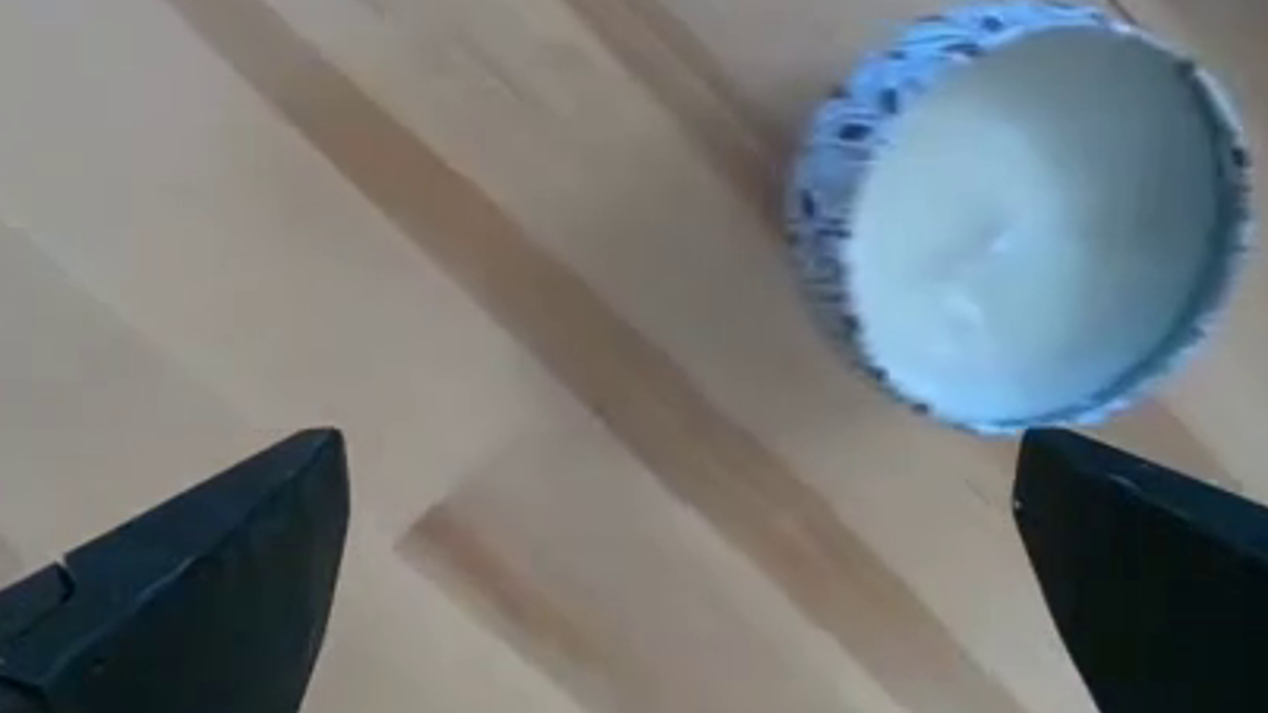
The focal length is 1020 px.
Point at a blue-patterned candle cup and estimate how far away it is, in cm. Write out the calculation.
Pixel: (1017, 212)
Edge pixels: (865, 369), (1179, 55)
Apparent span = √((1179 - 865)² + (369 - 55)²) = 444 px
Actual span ≈ 5.9 cm
Distance from the camera = focal length × actual span / apparent span = 1020 × 5.9 / 444 = 13.6 cm
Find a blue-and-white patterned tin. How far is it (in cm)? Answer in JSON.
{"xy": [947, 39], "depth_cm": 13.6}
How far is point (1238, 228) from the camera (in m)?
0.141
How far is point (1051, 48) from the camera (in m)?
0.135
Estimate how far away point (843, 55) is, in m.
0.165
